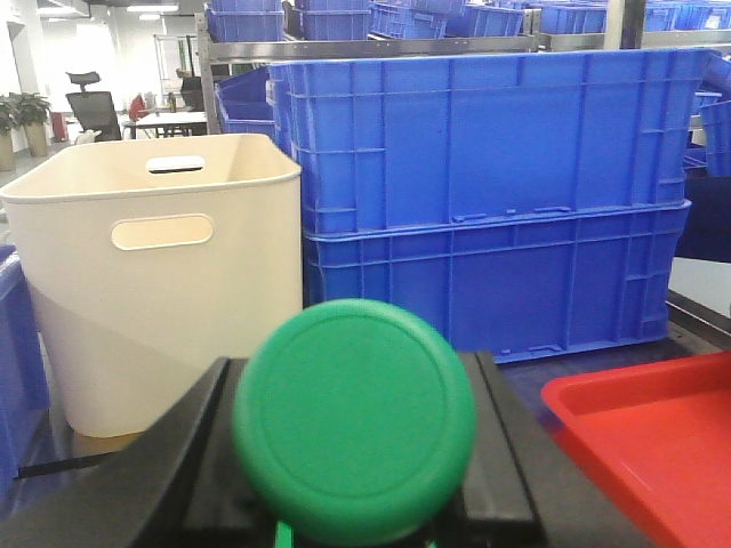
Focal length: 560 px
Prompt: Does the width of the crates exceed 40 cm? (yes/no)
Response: no

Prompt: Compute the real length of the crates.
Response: 40.2 cm

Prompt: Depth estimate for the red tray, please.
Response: 48.8 cm

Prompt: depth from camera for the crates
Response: 56.0 cm

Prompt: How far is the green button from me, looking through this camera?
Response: 7.8 cm

